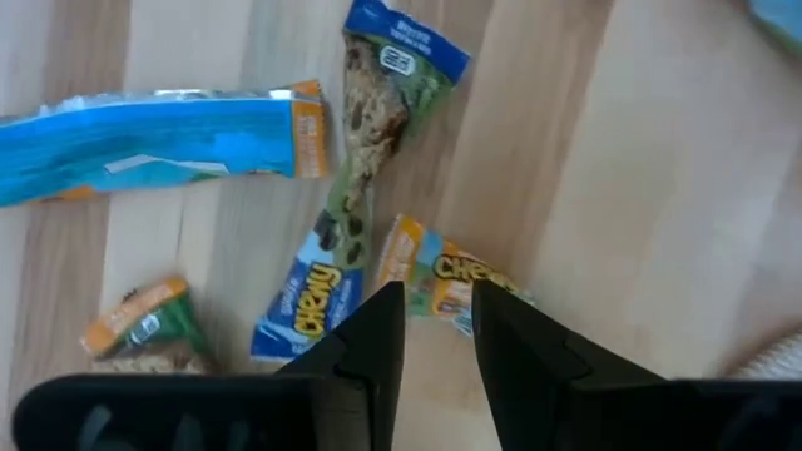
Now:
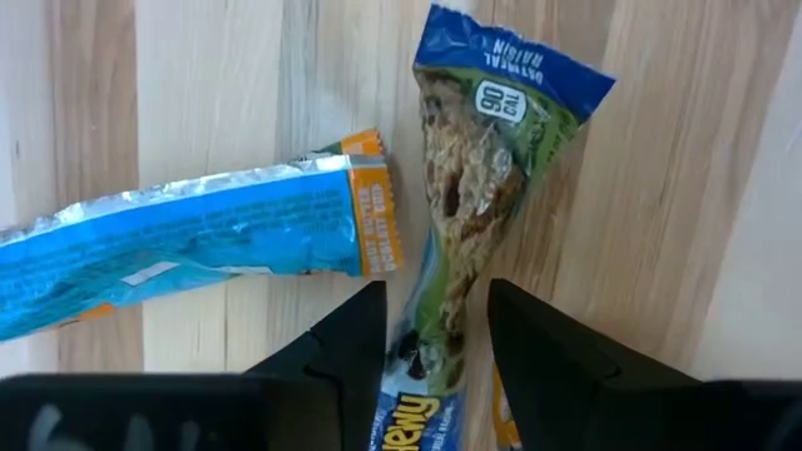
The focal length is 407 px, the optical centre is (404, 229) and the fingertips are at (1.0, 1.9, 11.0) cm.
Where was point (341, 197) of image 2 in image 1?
[284, 118]
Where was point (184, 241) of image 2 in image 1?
[163, 135]
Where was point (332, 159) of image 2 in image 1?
[281, 92]
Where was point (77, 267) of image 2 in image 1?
[74, 144]
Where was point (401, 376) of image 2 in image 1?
[314, 246]
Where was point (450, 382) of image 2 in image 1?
[349, 259]
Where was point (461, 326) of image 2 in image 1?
[360, 213]
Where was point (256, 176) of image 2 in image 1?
[224, 95]
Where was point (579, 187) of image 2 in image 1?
[459, 140]
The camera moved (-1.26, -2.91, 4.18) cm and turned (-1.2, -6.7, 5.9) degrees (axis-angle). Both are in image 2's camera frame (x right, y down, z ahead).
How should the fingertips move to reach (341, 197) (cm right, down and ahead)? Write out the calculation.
Match in image 1: (284, 118)
Lens distortion: small
Corrected for the turn = (284, 118) rotated by (1.2, 6.7, -5.9) degrees = (323, 122)
Shift in y = 122 - 197 = -75 px
Pixels from centre = 122 - 229 = -107 px
Depth = (focal length * move down - pixels from centre * move ahead) / shift = (407 * (-2.91) - (-107) * 4.18) / (-75) = (-1184.37 - (-447.26)) / (-75) = -737.11 / (-75) = 9.8 cm
Right of the camera = (x - centre x) * depth / focal length = (341 - 404) * 9.8 / 407 = -1.5 cm
Down from the camera = (y - centre y) * depth / focal length = (197 - 229) * 9.8 / 407 = -0.8 cm
Offset = (right, down, depth) - fingertips = (-1.5, -0.8, 9.8) - (1.0, 1.9, 11.0) = (-2.5, -2.7, -1.2) cm
Between the fingers? no
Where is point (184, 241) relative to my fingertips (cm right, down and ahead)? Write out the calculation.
Match in image 1: (163, 135)
Lens distortion: small
Corrected for the turn = (163, 135) rotated by (1.2, 6.7, -5.9) degrees = (214, 153)
Shift in y = 153 - 241 = -88 px
Pixels from centre = 153 - 229 = -76 px
Depth = (focal length * move down - pixels from centre * move ahead) / shift = (407 * (-2.91) - (-76) * 4.18) / (-88) = (-1184.37 - (-317.68)) / (-88) = -866.69 / (-88) = 9.8 cm
Right of the camera = (x - centre x) * depth / focal length = (184 - 404) * 9.8 / 407 = -5.3 cm
Down from the camera = (y - centre y) * depth / focal length = (241 - 229) * 9.8 / 407 = 0.3 cm
Offset = (right, down, depth) - fingertips = (-5.3, 0.3, 9.8) - (1.0, 1.9, 11.0) = (-6.3, -1.6, -1.2) cm
Between the fingers? no
